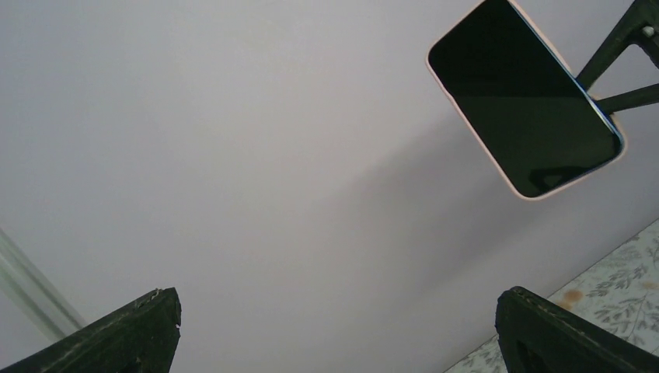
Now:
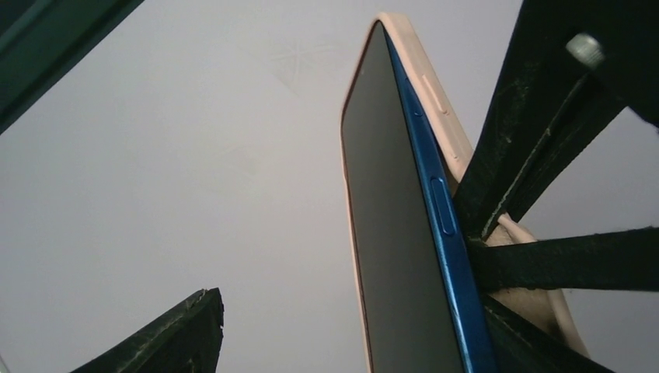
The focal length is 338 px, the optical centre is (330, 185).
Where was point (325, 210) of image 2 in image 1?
[347, 76]
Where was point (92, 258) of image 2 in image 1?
[97, 92]
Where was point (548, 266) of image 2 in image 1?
on the gripper
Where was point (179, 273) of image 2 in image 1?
[203, 118]
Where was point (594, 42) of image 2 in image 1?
out of view
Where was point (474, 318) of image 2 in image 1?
on the gripper
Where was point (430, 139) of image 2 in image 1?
moved
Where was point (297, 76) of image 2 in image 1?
out of view
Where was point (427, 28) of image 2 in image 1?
out of view
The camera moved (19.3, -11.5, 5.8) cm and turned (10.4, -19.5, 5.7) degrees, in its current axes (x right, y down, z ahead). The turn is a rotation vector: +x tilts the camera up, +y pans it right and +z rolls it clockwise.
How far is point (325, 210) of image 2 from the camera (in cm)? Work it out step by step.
Match in image 1: (347, 76)
Lens distortion: small
With the camera's turn undone = (347, 76) rotated by (-10.4, 19.5, -5.7) degrees = (457, 129)
Disparity in x = 457 - 325 = 132 px
Pixels from centre = 457 - 330 = 127 px
Depth = (focal length * move right - pixels from centre * move ahead) / disparity = (338 * 19.3 - 127 * 5.8) / 132 = (6523.4 - 736.6) / 132 = 5786.8 / 132 = 43.8 cm
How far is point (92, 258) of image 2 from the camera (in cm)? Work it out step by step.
Match in image 1: (97, 92)
Lens distortion: small
With the camera's turn undone = (97, 92) rotated by (-10.4, 19.5, -5.7) degrees = (239, 179)
Disparity in x = 239 - 92 = 147 px
Pixels from centre = 239 - 330 = -91 px
Depth = (focal length * move right - pixels from centre * move ahead) / disparity = (338 * 19.3 - (-91) * 5.8) / 147 = (6523.4 - (-527.8)) / 147 = 7051.2 / 147 = 48.0 cm
